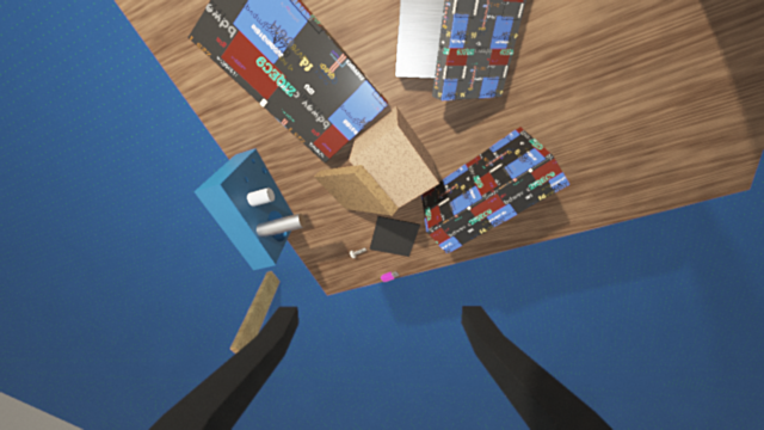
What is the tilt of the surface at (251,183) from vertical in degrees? Approximately 0°.
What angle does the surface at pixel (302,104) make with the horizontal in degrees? Approximately 0°.
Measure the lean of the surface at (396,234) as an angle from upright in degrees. Approximately 90°.
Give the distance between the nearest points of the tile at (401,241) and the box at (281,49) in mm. Approximately 134 mm.
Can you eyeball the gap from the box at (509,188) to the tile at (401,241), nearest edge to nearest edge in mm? Approximately 37 mm.
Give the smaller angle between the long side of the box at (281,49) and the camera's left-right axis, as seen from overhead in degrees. Approximately 48°.
